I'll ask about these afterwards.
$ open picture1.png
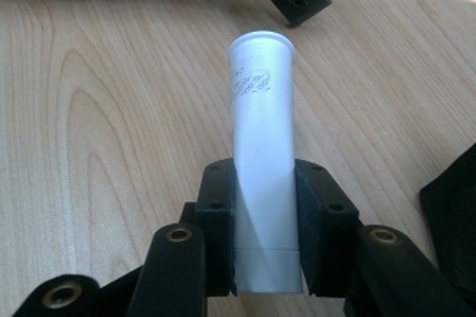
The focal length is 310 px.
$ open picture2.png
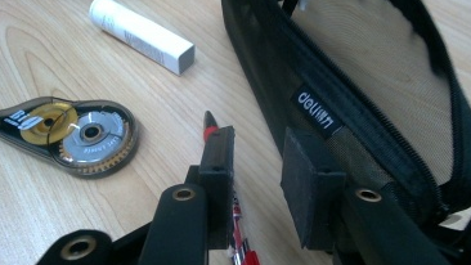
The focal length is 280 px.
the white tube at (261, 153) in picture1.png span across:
0.8 inches
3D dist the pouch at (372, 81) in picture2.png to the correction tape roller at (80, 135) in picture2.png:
8.4 inches
